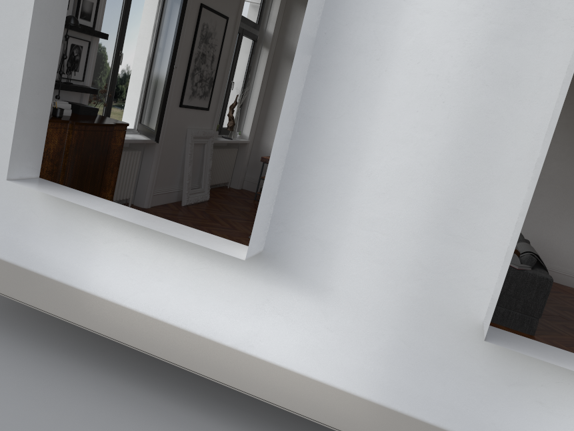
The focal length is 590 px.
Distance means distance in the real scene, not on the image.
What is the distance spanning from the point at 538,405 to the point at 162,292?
2.25 meters

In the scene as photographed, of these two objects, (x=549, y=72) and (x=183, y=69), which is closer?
(x=549, y=72)

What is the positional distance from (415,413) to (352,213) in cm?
117

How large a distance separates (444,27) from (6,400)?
3338 millimetres

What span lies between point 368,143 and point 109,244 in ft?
5.86

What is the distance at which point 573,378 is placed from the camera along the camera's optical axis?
10.1 ft

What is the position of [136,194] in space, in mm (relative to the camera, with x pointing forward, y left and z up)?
(7517, 1931, 269)

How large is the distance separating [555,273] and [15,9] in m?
8.57

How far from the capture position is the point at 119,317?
385 centimetres

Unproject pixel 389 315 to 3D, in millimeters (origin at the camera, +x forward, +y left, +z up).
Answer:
(3324, -569, -557)

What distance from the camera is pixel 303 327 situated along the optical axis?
348cm

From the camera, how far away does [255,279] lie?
3.53 metres

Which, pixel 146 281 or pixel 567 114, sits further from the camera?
pixel 567 114

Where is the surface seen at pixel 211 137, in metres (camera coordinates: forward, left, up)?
(8.72, 1.13, 1.15)

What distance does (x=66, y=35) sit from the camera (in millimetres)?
5018

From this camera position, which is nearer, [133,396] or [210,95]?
[133,396]

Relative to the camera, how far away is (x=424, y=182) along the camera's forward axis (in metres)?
3.18

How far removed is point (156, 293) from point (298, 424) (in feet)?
4.62

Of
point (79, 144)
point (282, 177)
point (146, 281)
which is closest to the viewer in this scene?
point (282, 177)

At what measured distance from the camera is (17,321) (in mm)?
4595

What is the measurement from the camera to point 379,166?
324 centimetres

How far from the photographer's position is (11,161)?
3.61 metres

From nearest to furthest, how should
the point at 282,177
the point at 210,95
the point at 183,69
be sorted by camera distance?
the point at 282,177 < the point at 183,69 < the point at 210,95
